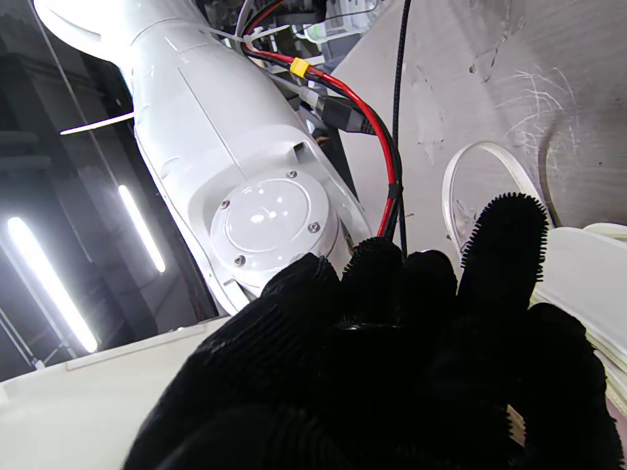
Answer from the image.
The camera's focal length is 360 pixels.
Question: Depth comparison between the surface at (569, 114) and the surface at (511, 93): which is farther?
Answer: Between the surface at (569, 114) and the surface at (511, 93), the object deeper in the scene is the surface at (511, 93).

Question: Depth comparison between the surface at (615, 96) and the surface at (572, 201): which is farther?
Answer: Between the surface at (615, 96) and the surface at (572, 201), the object deeper in the scene is the surface at (572, 201).

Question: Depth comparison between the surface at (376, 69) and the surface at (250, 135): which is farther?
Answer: Between the surface at (376, 69) and the surface at (250, 135), the object deeper in the scene is the surface at (376, 69).

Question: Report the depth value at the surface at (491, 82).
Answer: The depth at the surface at (491, 82) is 264 millimeters.

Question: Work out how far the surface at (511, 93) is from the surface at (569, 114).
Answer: The estimated distance from the surface at (569, 114) to the surface at (511, 93) is 53 millimeters.

